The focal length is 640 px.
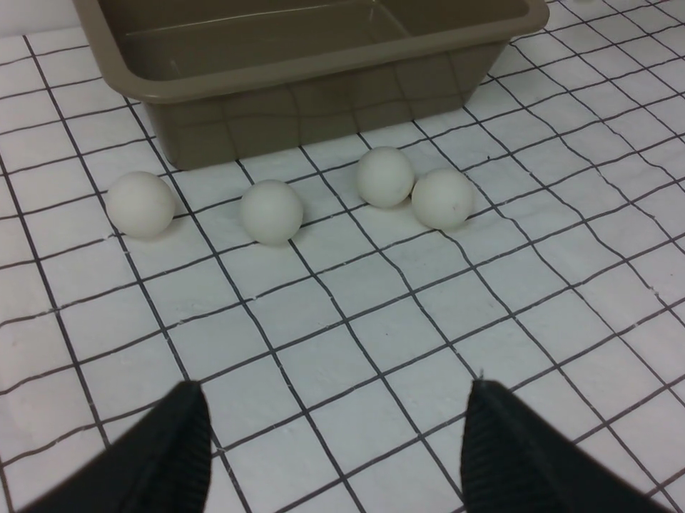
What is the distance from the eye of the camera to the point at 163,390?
34.2cm

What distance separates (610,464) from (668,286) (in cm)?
15.1

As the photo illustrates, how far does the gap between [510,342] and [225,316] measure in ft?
0.565

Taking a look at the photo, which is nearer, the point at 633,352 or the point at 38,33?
the point at 633,352

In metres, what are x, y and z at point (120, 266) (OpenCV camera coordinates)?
(-0.136, 0.006, 0.392)

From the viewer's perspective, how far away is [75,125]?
0.469 metres

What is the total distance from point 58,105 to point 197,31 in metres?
0.125

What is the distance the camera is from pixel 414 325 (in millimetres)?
392

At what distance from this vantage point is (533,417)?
3.93 inches

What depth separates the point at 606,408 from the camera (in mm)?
374

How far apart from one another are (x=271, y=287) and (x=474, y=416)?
29.5 centimetres

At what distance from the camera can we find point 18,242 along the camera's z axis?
393 mm

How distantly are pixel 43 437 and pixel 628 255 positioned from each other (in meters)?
0.387

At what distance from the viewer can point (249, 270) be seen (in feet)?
1.319

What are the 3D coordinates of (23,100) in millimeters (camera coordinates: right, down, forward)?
(-238, -116, 478)

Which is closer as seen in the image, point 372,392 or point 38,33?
point 372,392

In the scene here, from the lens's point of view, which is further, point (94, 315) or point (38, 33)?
point (38, 33)

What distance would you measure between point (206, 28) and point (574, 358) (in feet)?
1.231

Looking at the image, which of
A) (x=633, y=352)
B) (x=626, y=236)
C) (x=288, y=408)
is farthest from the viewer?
(x=626, y=236)

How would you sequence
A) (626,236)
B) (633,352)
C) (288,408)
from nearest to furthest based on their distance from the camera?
(288,408) → (633,352) → (626,236)

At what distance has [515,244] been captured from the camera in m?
0.448

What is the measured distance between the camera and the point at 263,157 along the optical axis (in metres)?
0.470

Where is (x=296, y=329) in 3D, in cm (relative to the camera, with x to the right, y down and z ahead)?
(-2.7, 4.3, 37.8)
